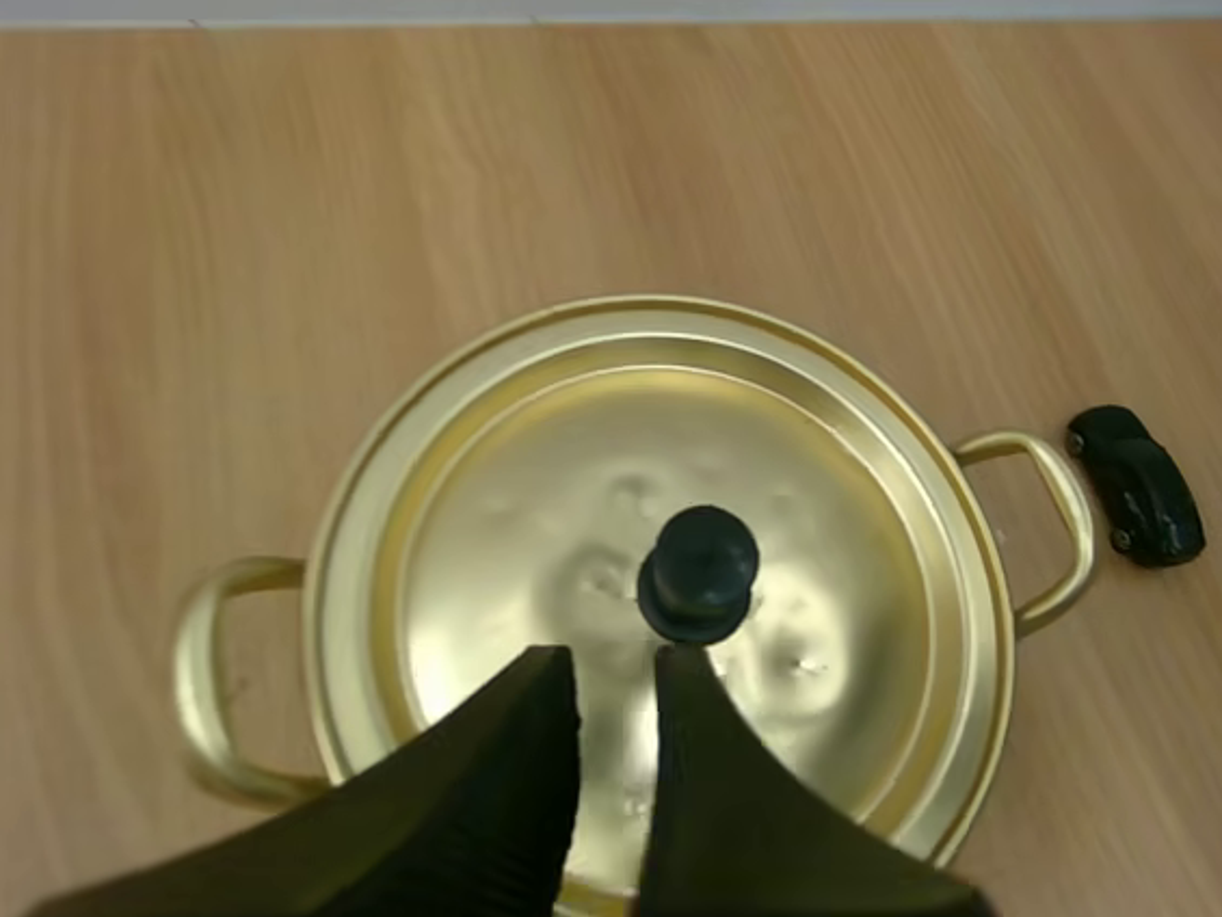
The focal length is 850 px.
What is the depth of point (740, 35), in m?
0.402
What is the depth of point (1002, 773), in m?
0.276
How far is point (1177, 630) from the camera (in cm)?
31.2
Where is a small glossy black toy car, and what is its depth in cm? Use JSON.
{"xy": [1136, 479], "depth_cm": 31.2}
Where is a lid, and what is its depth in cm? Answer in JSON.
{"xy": [502, 511], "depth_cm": 20.6}
